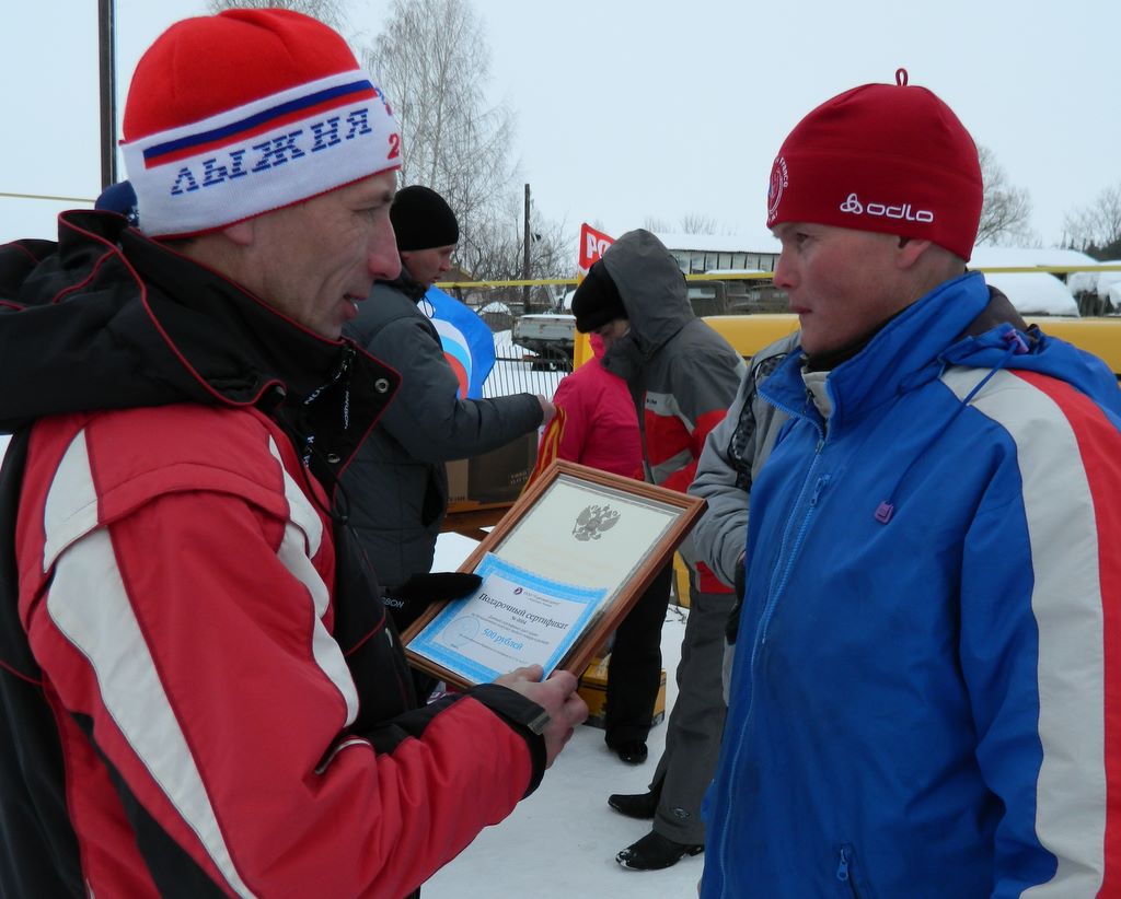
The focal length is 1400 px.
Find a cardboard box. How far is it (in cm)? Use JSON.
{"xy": [492, 475], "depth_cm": 476.9}
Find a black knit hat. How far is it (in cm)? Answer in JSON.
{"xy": [597, 300], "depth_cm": 403.1}
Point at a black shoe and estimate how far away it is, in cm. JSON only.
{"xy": [656, 853], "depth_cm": 362.2}
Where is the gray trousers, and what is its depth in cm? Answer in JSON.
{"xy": [693, 721], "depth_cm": 361.6}
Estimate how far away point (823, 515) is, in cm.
229.5
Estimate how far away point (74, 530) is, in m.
1.918
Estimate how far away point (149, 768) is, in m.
1.914
